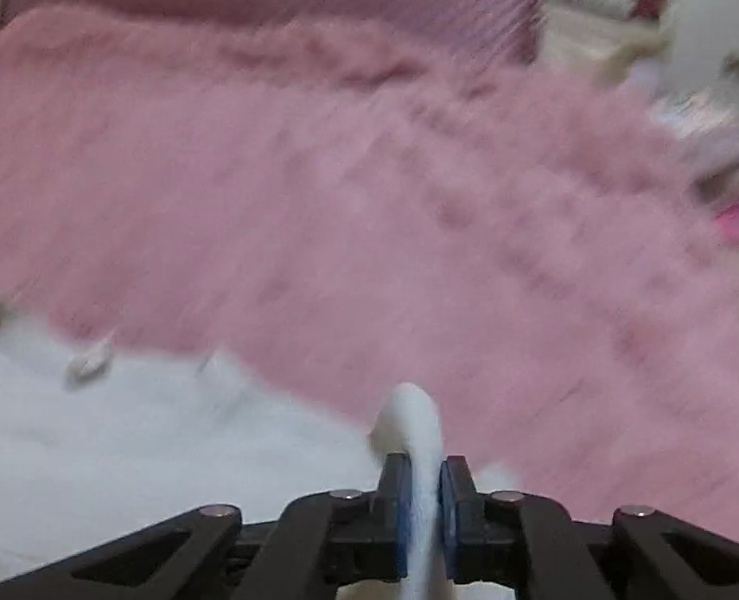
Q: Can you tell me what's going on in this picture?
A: A black two-fingered gripper is pinching a piece of white fabric above a white cloth surface, with a large fuzzy pink blanket or similar textile spread out beyond it.
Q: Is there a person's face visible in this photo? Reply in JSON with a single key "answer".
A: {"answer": "no"}
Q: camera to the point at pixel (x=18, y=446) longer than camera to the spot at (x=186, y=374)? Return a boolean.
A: False
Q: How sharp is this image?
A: Quite blurry, with soft detail
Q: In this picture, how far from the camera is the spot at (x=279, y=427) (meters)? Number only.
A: 0.28
